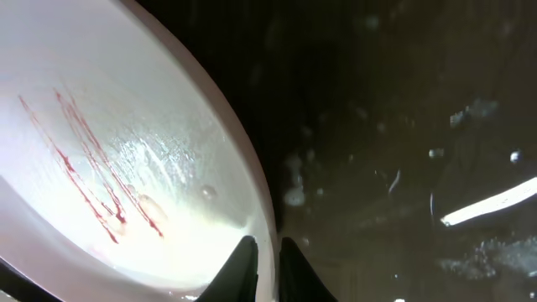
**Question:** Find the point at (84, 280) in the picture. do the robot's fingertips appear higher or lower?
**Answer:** higher

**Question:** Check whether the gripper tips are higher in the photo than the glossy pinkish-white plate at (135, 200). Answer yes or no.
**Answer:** no

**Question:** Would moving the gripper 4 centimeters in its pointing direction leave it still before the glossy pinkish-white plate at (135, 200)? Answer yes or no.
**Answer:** no

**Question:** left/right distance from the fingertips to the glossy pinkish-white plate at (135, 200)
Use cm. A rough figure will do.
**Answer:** left: 6 centimeters

